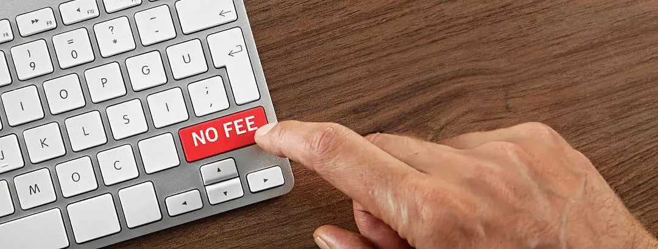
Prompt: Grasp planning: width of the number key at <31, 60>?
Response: 1.6 cm

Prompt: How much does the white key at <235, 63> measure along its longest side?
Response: 3.4 cm

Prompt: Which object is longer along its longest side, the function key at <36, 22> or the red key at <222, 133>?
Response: the red key

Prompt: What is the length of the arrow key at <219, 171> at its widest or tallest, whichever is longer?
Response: 1.6 cm

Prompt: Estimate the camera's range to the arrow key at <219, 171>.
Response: 33.6 cm

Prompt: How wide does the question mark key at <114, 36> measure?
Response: 1.6 cm

